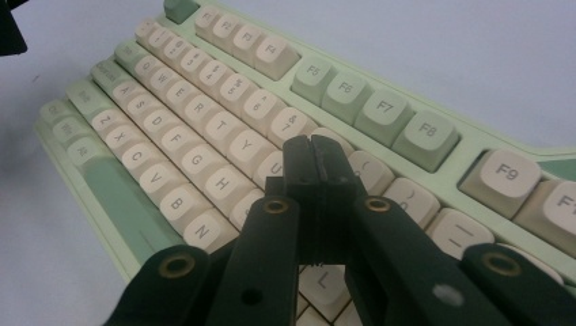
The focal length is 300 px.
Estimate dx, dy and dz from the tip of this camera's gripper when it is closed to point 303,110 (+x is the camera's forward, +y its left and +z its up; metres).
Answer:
(0.022, 0.001, 0.030)

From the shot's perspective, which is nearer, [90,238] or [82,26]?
[90,238]

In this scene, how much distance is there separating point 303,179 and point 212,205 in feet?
0.20

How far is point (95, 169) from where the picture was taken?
14.6 centimetres

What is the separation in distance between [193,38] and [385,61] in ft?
0.39

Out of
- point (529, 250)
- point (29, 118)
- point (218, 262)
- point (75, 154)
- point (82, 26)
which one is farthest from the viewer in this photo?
point (82, 26)

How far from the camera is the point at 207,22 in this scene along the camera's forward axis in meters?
0.17

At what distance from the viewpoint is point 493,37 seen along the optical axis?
17.2 centimetres

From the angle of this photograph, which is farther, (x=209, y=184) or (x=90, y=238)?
(x=90, y=238)

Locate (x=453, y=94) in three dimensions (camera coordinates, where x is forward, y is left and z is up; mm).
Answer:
(159, -89, 37)

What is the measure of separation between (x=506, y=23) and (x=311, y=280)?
190 millimetres

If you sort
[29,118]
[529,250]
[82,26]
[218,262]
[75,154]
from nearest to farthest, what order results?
[218,262]
[529,250]
[75,154]
[29,118]
[82,26]

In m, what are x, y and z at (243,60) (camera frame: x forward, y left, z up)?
(0.159, 0.023, 0.055)

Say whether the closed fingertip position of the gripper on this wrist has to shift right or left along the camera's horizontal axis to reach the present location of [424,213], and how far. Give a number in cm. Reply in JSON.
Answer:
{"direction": "right", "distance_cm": 3.6}

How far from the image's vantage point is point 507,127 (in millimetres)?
143

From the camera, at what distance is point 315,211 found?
78mm

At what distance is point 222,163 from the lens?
5.14 inches

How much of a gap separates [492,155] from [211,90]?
0.12 meters

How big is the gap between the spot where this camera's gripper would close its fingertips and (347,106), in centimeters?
3.6

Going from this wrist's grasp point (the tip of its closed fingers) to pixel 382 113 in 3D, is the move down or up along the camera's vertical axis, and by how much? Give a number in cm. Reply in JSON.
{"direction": "up", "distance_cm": 2.6}

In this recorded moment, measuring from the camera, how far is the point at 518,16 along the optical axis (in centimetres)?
17.6

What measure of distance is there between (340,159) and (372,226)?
0.092 ft

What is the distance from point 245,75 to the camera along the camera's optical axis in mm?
154

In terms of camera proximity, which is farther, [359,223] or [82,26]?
[82,26]

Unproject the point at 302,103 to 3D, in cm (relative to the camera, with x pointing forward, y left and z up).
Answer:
(13.7, -0.7, 2.7)

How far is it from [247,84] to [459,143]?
95 mm

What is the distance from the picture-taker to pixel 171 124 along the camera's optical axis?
148 millimetres
